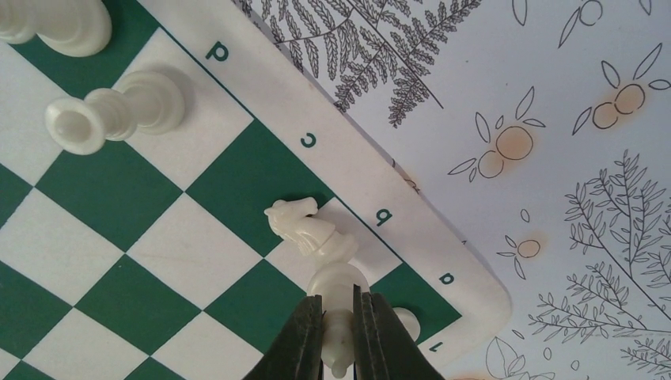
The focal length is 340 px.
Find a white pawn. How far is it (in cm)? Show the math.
Pixel: (141, 106)
Edge pixels: (108, 88), (122, 139)
Size in the image = √((122 - 108)² + (139 - 88)²) = 53 px
Physical size ≈ 1.3 cm
Depth = focal length · physical size / size in the image = 340 · 1.3 / 53 = 8.3 cm
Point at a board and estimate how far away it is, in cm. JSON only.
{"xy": [154, 280], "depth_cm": 13.1}
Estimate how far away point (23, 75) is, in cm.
10.3
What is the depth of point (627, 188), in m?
0.118
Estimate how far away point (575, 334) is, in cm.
14.3
